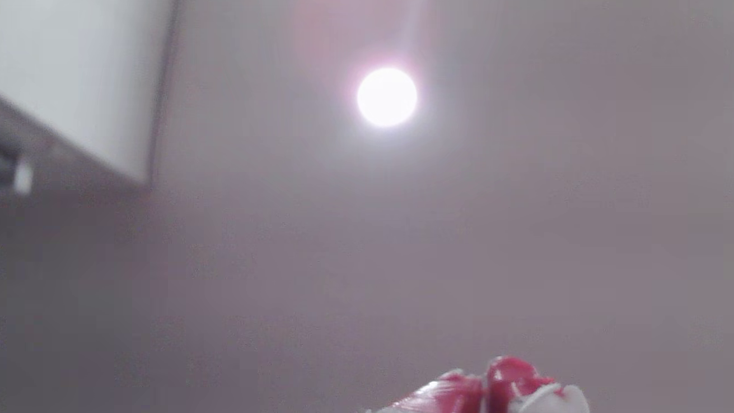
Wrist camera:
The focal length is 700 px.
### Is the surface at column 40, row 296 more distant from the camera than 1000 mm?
no

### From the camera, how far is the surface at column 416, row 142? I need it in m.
approximately 0.43 m

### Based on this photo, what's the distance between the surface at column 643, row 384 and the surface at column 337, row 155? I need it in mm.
approximately 237 mm

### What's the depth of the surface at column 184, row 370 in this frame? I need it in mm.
approximately 420 mm

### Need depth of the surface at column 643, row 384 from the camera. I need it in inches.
approximately 15 in

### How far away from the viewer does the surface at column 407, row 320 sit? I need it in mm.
approximately 409 mm

